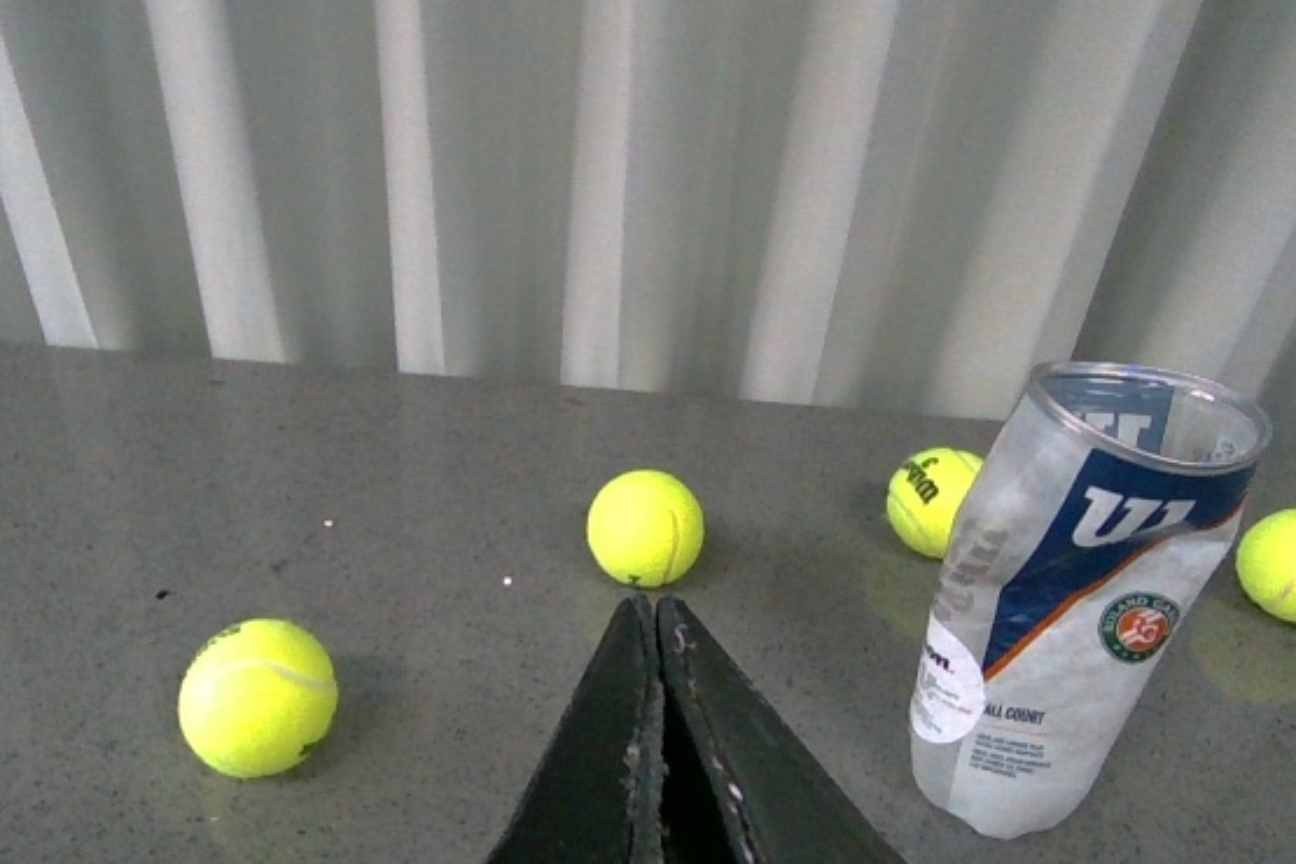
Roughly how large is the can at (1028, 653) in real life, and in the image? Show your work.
Physical size ≈ 20.6 cm
Endpoints: (948, 810), (1175, 372)
Size in pixels = √((1175 − 948)² + (810 − 372)²) = 493 px
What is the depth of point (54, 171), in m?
0.679
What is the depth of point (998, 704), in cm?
37.8
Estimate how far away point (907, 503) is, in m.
0.573
